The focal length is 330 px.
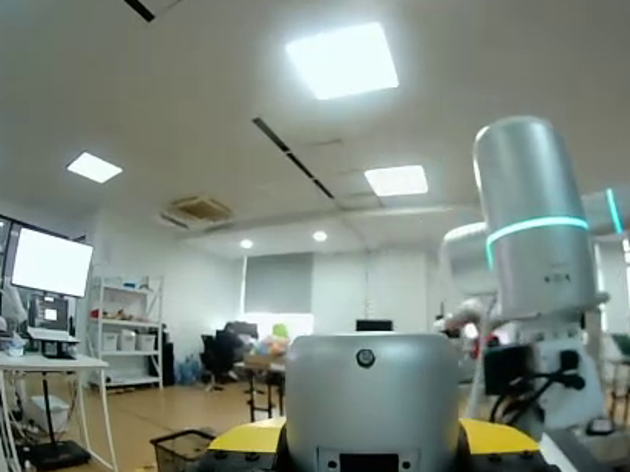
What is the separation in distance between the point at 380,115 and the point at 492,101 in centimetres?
88.9

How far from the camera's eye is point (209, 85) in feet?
7.058

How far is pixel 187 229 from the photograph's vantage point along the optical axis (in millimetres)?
5273

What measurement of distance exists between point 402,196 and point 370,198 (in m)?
0.402

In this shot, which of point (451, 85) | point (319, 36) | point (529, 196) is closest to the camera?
point (529, 196)

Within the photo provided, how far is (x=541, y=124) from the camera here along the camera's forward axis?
9.41 inches

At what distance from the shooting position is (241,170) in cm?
343.3

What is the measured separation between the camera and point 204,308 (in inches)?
226.43

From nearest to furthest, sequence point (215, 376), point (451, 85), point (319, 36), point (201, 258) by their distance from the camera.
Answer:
point (319, 36) < point (451, 85) < point (215, 376) < point (201, 258)

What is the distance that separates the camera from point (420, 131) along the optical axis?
2593 mm

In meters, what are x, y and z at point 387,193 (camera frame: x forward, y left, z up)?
(3.822, -0.849, 0.516)

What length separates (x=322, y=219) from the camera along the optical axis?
4.514m

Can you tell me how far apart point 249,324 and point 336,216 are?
2.870 metres

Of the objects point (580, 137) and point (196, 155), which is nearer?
point (580, 137)

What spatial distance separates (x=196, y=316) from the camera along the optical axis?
219.12 inches

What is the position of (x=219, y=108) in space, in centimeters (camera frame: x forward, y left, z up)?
(241.7, 79.7, 103.8)

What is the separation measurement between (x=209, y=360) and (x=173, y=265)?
5.681ft

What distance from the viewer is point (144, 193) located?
152.63 inches

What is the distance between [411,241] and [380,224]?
3.040 ft

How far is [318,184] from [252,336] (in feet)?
11.339

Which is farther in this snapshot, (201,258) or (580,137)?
(201,258)

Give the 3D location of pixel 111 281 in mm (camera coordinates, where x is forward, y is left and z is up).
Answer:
(4048, 3018, -516)

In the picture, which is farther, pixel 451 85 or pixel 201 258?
pixel 201 258
